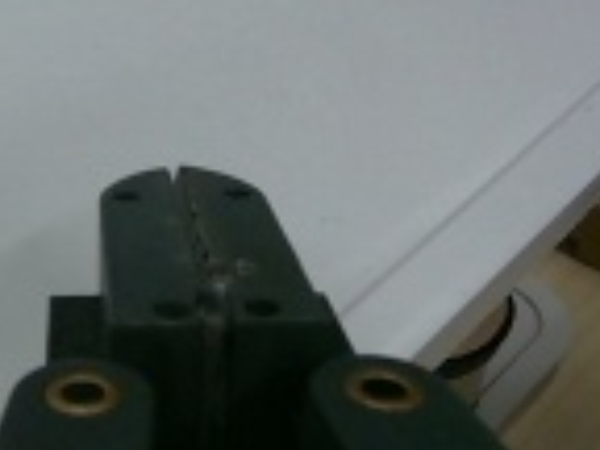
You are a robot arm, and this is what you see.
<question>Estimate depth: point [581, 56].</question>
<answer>16.1 cm.</answer>
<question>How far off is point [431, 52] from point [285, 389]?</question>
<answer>9.2 cm.</answer>
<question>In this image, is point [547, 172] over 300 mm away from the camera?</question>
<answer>No.</answer>
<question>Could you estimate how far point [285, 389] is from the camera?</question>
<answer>7.8 cm.</answer>
